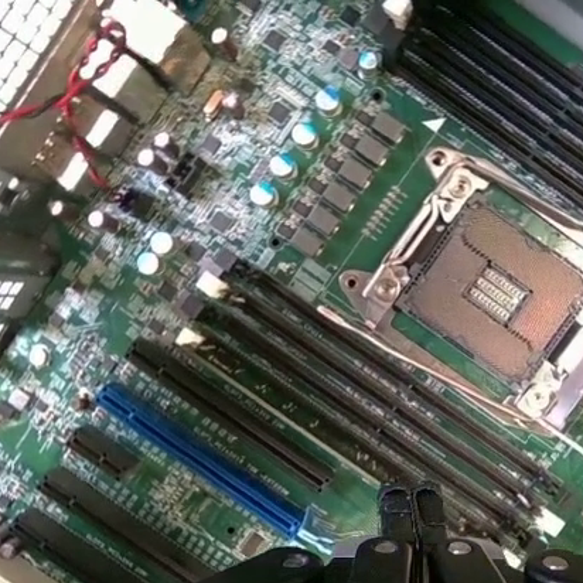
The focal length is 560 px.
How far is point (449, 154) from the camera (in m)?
0.206
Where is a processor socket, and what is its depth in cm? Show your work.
Pixel: (498, 290)
Opposite edges: (434, 250), (561, 338)
Size in the image = sqrt((561 - 434)^2 + (338 - 250)^2) = 155 px
Actual size: about 5.8 cm
Depth = focal length * actual size / size in the image = 560 * 5.8 / 155 = 21.0 cm
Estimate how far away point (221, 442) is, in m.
0.216
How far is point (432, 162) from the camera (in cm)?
20.9
